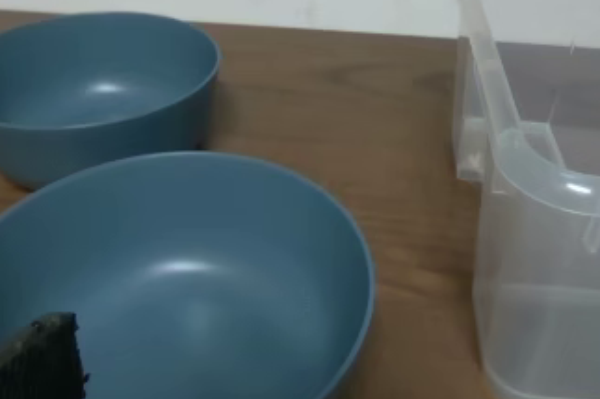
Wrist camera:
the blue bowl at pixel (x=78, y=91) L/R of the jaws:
Left
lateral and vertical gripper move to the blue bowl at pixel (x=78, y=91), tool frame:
Left 0.21 metres, then down 0.11 metres
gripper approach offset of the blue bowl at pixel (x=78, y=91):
0.35 metres
